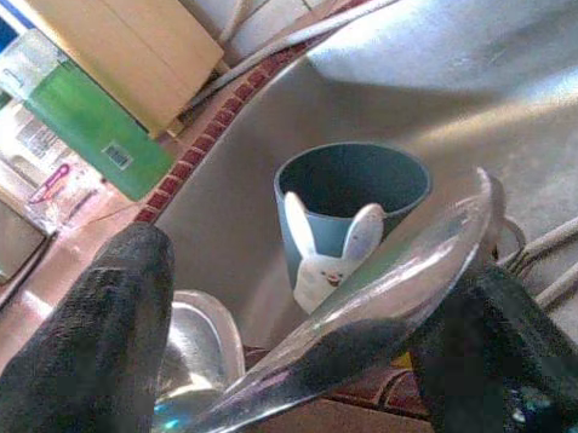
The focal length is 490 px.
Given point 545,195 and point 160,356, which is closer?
point 160,356

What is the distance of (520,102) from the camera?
38.9 centimetres

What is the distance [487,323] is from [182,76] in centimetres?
51.3

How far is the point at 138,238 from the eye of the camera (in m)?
0.090

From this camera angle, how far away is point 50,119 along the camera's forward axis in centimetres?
41.6

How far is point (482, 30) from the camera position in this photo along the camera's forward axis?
1.194 feet

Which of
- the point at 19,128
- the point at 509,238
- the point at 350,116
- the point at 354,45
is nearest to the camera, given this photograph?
the point at 509,238

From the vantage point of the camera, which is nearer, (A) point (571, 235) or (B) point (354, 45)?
(A) point (571, 235)

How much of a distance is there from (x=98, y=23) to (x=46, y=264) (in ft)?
0.934

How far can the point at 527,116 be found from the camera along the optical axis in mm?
387

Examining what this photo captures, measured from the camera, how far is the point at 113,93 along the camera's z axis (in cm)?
47.4

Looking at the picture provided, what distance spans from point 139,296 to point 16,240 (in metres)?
0.781

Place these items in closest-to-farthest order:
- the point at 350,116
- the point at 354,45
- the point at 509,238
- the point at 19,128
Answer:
the point at 509,238
the point at 354,45
the point at 350,116
the point at 19,128

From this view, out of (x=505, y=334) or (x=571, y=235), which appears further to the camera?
(x=571, y=235)

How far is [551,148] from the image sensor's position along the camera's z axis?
0.358 meters

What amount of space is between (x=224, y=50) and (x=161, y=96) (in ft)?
0.438

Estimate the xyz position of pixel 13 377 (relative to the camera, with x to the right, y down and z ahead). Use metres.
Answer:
(-0.033, 0.020, 0.057)

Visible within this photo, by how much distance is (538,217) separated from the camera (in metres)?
0.330

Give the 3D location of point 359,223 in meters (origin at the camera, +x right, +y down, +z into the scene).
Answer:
(0.033, 0.003, 0.239)

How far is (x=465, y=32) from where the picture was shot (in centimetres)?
37.0

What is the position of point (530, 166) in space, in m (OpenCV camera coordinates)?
(0.171, -0.036, 0.362)

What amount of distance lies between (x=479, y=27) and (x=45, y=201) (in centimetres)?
58.4

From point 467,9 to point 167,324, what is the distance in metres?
0.348
